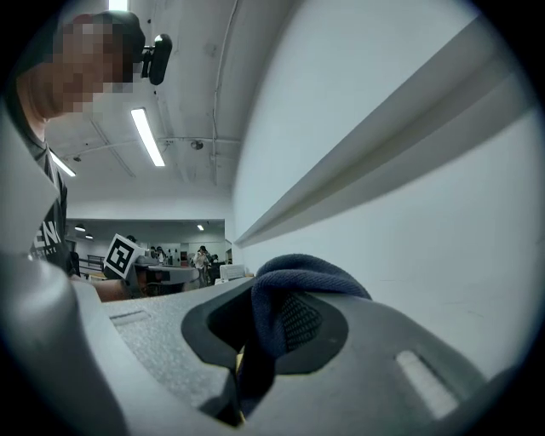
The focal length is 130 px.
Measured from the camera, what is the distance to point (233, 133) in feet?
6.275

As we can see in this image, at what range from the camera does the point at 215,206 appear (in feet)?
10.482

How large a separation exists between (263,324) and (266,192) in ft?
2.744

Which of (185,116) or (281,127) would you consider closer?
(281,127)

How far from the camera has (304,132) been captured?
0.469 meters

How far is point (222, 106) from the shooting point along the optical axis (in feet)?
4.679

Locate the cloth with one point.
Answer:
(293,286)

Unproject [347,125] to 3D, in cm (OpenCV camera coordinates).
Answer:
(21.6, -25.1, 28.1)

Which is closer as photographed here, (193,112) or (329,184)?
(329,184)

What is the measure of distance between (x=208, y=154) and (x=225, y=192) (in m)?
1.171

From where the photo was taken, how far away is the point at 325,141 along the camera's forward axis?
367 millimetres

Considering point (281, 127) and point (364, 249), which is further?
point (281, 127)

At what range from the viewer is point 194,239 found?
15.200 feet

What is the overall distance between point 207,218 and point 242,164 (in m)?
1.886

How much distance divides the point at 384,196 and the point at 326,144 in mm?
255

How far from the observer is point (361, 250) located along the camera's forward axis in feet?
1.364

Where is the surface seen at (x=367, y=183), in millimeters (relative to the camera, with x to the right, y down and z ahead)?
(350, -116, 389)

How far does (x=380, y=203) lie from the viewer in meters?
0.351
